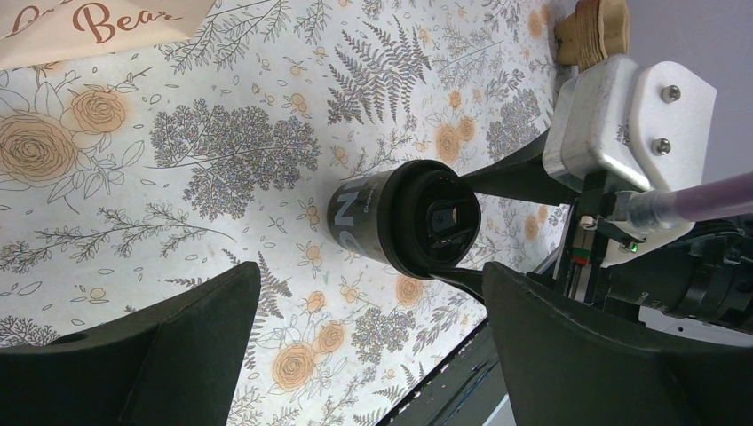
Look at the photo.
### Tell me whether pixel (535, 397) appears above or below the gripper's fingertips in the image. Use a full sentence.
Pixel (535, 397) appears below the gripper's fingertips in the image.

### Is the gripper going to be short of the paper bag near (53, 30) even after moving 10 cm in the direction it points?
Yes

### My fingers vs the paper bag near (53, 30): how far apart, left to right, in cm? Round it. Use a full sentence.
With respect to the gripper tips, the lateral displacement of the paper bag near (53, 30) is 18 cm to the left.

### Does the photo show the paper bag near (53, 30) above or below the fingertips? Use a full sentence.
The paper bag near (53, 30) appears above the fingertips in the photo.

